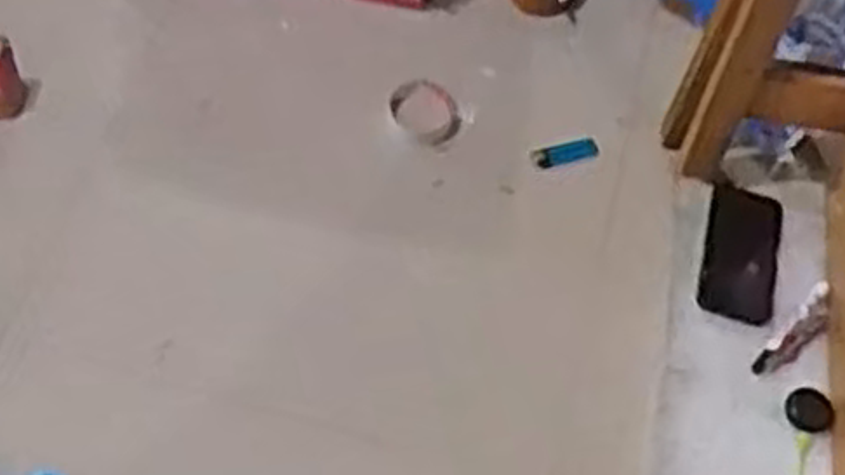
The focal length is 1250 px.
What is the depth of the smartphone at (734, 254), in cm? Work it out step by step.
Opposite edges: (750, 191), (730, 321)
True size across the view ≈ 14.7 cm
Size in pixels = √((750 − 730)² + (321 − 191)²) = 132 px
Distance = focal length × true size / size in pixels = 1250 × 14.7 / 132 = 139.2 cm
